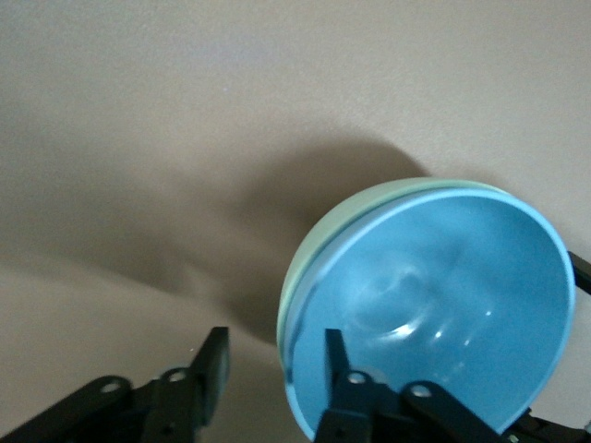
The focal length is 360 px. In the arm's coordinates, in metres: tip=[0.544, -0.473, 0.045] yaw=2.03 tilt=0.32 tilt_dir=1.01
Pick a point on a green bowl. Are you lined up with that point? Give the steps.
Green bowl: pixel (309, 253)
Going straight down, the gripper lands at: (266, 306)
Error right in the image ~ 0.015 m
Error up in the image ~ 0.055 m
Image right, in the arm's axes = (cos(yaw), sin(yaw)) = (cos(2.03), sin(2.03)) = (-0.443, 0.896)
Image up, in the arm's axes = (-sin(yaw), cos(yaw)) = (-0.896, -0.443)
Move = error right * image right + error up * image up = 0.015 * (-0.443, 0.896) + 0.055 * (-0.896, -0.443) = (-0.056, -0.011) m
Target = tip + move = (0.544, -0.473) + (-0.056, -0.011) = (0.488, -0.484) m
Distance to move = sqrt((-0.056)**2 + (-0.011)**2) = 0.057 m
Lined up (within 0.02 m)? 0.057 >= 0.02, so no
